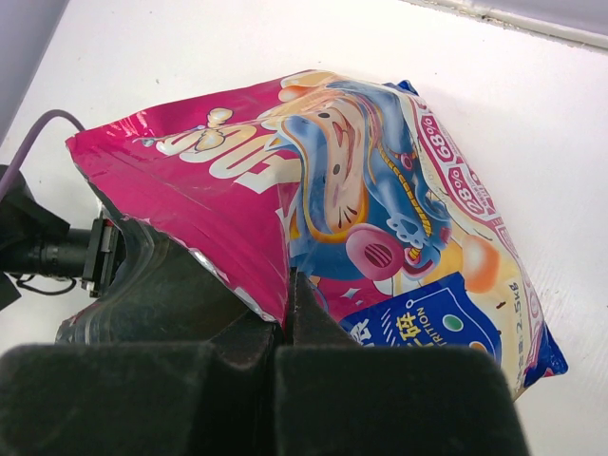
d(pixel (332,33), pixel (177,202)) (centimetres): 42.1
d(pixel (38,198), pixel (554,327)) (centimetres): 68.8
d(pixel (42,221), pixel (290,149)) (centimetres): 36.8
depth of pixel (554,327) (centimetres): 35.7
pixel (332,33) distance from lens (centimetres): 46.0
